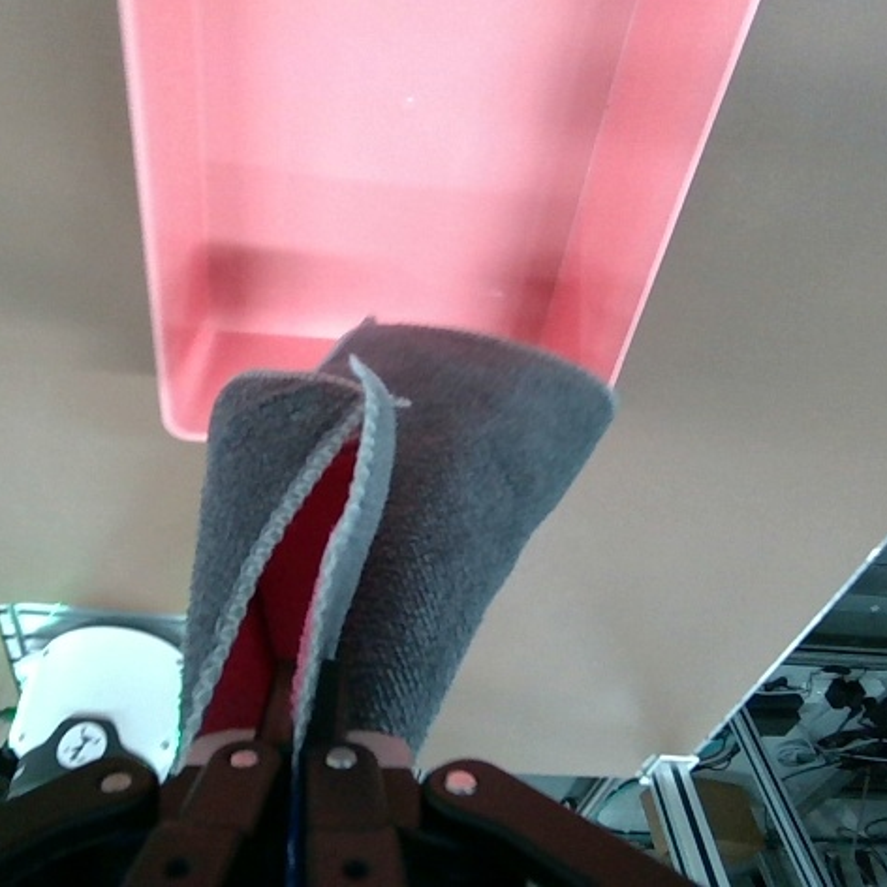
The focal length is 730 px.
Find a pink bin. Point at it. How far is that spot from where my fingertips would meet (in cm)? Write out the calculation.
Where the fingertips would meet: at (315, 703), depth: about 16.4 cm
Pink bin: at (444, 155), depth: about 40.4 cm
Ahead = object depth - fingertip depth = 40.4 - 16.4 = 24.0 cm
Right of the fingertips: about 5.6 cm
Down from the fingertips: about -21.8 cm
Straight-line distance = sqrt(ahead^2 + right^2 + down^2) = sqrt(24.0^2 + 5.6^2 + (-21.8)^2) = 32.9 cm
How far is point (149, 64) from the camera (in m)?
0.296
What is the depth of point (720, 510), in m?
0.587
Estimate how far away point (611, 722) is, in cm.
80.1
